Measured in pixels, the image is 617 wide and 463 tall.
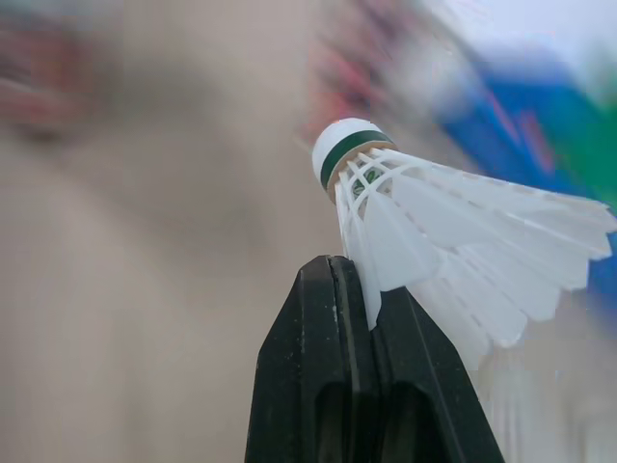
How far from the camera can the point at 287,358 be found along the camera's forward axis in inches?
2.39

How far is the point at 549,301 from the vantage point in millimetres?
95

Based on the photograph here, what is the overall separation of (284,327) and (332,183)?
0.053 metres

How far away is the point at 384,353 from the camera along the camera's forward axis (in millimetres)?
60

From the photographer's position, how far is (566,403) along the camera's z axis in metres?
0.244

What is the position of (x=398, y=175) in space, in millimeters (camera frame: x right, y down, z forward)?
(22, -14, 97)

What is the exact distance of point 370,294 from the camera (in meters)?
0.070

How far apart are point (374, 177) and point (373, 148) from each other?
0.012m

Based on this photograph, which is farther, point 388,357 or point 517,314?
point 517,314

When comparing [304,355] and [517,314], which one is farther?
[517,314]

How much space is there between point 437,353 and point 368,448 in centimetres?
1.9

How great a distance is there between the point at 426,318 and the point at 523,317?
0.156 ft

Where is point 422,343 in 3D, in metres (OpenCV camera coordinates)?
(0.018, 0.018, 0.061)

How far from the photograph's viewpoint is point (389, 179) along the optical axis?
97mm

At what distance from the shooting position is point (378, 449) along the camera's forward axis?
6.1 cm

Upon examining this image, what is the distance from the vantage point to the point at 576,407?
0.244 m

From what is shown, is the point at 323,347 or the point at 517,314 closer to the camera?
the point at 323,347

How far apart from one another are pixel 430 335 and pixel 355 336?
0.51 inches

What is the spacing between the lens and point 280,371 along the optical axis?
5.9 centimetres

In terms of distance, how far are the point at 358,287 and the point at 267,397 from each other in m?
0.026

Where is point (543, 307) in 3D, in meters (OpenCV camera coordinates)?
(0.060, 0.019, 0.096)
